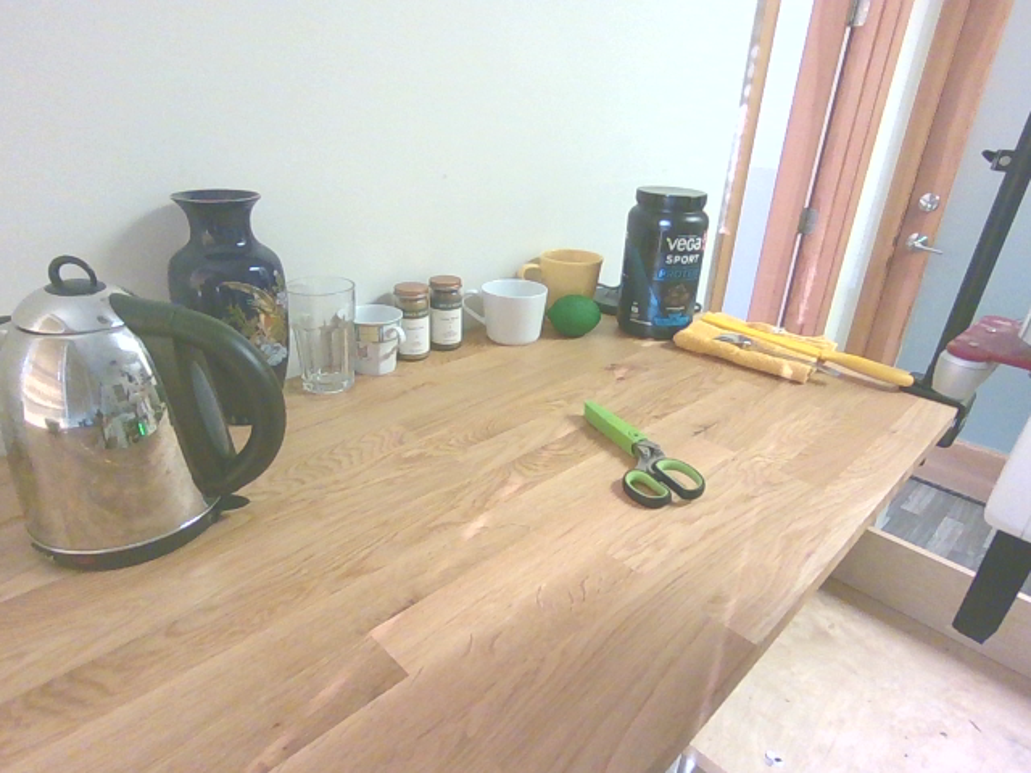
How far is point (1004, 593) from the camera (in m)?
0.363
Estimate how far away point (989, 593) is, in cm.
36.9
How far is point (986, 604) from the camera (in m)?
0.373
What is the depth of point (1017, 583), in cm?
35.5
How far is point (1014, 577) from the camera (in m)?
0.355
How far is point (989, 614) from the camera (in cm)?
37.4
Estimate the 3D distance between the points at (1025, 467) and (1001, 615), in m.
0.123
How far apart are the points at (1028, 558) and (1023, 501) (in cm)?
6.5
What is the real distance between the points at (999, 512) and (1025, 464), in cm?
2.9
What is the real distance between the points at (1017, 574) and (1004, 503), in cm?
7.5
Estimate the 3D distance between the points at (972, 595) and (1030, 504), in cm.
10.3
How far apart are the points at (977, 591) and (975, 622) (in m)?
0.024
